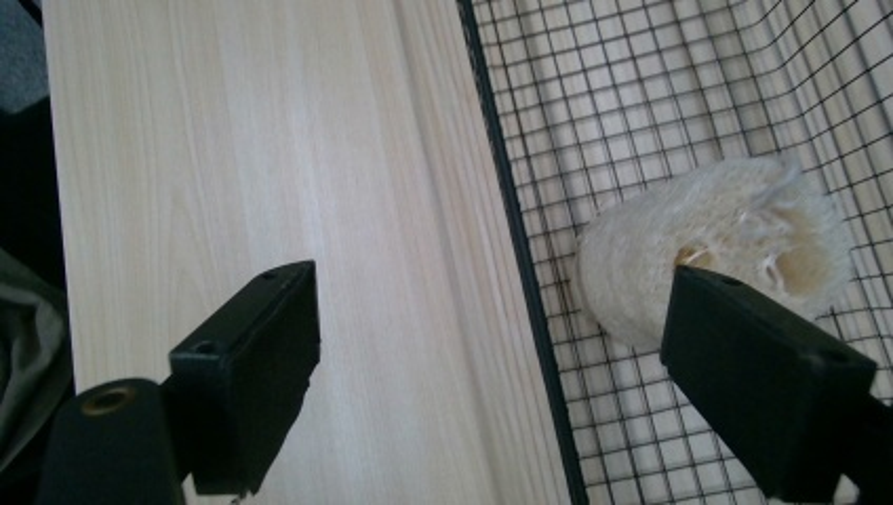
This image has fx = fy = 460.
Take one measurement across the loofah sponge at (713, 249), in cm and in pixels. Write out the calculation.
Actual size ≈ 9.3 cm
Opposite edges: (574, 276), (840, 225)
Apparent size = √((840 − 574)² + (276 − 225)²) = 271 px
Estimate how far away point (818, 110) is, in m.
0.216
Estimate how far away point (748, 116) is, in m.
0.221
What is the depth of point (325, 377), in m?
0.227
